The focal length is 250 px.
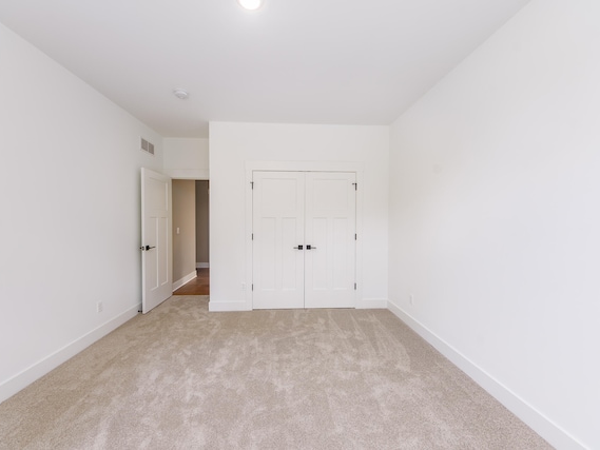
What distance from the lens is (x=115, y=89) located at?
2.46 meters

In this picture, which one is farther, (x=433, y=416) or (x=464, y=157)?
(x=464, y=157)

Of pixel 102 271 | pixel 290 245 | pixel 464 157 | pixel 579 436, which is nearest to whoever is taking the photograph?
pixel 579 436

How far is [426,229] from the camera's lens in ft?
8.80

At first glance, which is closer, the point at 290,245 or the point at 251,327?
the point at 251,327

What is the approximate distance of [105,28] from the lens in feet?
5.50

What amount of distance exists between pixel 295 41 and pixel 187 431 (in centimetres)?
268

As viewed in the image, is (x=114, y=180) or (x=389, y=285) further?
(x=389, y=285)

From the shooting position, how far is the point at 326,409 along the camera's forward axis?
65.6 inches

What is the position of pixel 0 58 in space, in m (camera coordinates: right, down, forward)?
(-2.06, -1.14, 1.62)

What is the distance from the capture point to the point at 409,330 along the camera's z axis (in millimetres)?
2879

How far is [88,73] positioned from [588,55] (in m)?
3.51

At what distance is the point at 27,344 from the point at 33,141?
1545 mm

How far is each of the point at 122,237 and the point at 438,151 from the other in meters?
3.59

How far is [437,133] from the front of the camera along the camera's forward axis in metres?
2.53

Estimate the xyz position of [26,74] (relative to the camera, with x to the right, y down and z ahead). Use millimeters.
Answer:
(-2076, -1143, 1799)

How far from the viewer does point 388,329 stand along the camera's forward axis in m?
2.90

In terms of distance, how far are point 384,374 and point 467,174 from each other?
5.76 ft

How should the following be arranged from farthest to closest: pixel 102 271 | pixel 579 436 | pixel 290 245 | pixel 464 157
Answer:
1. pixel 290 245
2. pixel 102 271
3. pixel 464 157
4. pixel 579 436

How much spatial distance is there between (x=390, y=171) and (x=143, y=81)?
3.04m

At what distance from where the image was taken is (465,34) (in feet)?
6.06

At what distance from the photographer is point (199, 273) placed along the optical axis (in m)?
6.01

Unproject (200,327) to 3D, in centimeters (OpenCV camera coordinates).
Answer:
(-116, 119, 286)
